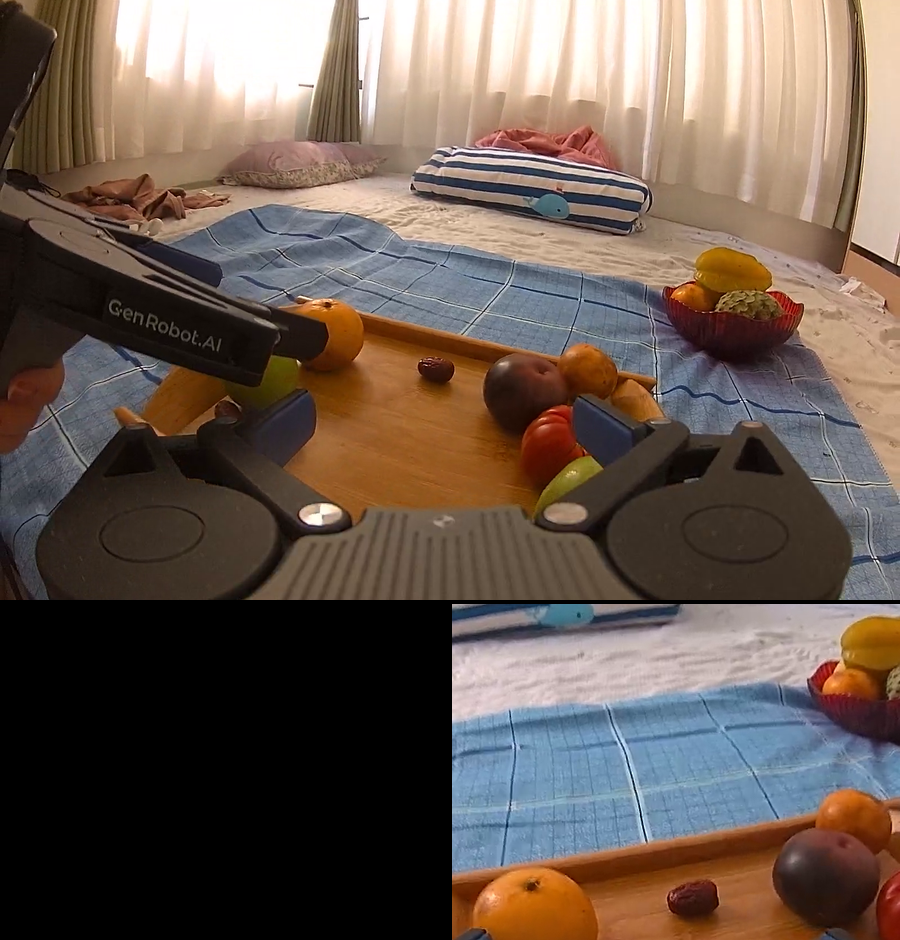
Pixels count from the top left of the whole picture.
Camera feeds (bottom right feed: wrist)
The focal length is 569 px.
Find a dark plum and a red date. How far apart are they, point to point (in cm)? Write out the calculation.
Dark plum: at (826, 875), depth ≈ 31.6 cm
Red date: at (693, 898), depth ≈ 33.7 cm
Difference across the image ≈ 7.7 cm
Depth difference = 33.7 - 31.6 = 2.1 cm
Straight-line distance = √(difference across the image² + depth difference²) = √(7.7² + 2.1²) = 8.0 cm
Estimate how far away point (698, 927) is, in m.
0.33
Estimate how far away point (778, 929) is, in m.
0.33
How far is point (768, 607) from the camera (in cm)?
126.3
